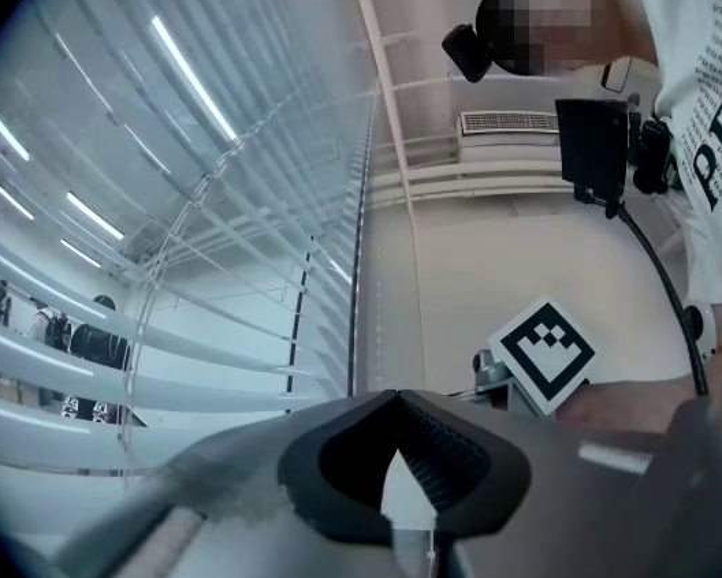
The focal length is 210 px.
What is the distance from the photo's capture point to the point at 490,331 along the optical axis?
1329 mm

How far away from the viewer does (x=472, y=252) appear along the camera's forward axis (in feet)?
5.234

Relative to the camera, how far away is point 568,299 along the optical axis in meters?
1.170

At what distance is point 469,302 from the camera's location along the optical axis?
1456 mm

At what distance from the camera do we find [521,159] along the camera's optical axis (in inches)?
47.80

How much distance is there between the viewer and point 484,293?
144.0cm

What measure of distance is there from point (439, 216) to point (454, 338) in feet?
3.831

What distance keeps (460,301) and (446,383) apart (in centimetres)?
62.8

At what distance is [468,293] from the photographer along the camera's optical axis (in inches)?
58.53

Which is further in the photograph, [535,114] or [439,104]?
[439,104]

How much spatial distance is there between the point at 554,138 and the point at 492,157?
606mm

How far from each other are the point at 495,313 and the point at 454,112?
177.5cm

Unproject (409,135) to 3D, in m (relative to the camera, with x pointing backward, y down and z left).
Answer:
(-1.611, -1.438, -0.420)

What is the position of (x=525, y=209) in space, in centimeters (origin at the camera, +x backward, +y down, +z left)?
(-156.0, -78.2, -159.9)

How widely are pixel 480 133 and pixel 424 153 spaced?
1.865 ft

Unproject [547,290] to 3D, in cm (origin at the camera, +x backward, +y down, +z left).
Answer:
(-126.2, 2.5, -148.4)

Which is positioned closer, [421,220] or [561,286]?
[561,286]

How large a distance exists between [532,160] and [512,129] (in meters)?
0.326

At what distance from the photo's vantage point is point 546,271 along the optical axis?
131.2 centimetres

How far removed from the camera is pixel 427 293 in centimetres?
159.9
